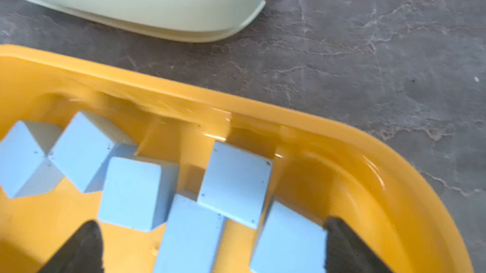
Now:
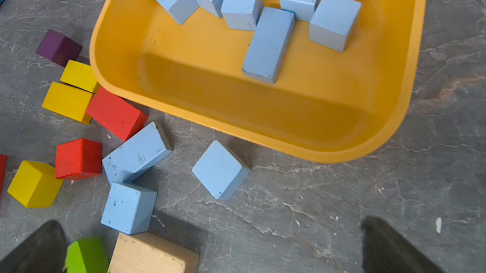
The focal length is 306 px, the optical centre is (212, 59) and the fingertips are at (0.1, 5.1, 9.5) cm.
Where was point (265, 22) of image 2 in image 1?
[178, 231]
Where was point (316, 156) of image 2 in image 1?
out of view
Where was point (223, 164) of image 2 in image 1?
out of view
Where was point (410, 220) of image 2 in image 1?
out of view
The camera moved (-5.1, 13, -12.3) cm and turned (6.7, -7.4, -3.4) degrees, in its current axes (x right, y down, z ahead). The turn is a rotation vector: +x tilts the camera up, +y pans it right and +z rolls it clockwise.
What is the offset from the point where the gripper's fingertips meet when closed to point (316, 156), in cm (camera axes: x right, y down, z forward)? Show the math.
Match in image 1: out of view, so can't triangulate
Depth by eye: about 17.9 cm
Right of the camera: about 6.1 cm
Down from the camera: about 5.3 cm
From the fingertips = (right, down, depth) - fingertips = (6.1, 5.3, 17.9) - (0.1, 5.1, 9.5) = (6.0, 0.2, 8.4) cm
Between the fingers? no
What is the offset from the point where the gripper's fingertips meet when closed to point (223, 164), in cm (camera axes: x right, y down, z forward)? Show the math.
Match in image 1: out of view, so can't triangulate
Depth by eye: about 23.1 cm
Right of the camera: about 0.8 cm
Down from the camera: about 7.4 cm
From the fingertips = (right, down, depth) - fingertips = (0.8, 7.4, 23.1) - (0.1, 5.1, 9.5) = (0.7, 2.3, 13.6) cm
Between the fingers? no
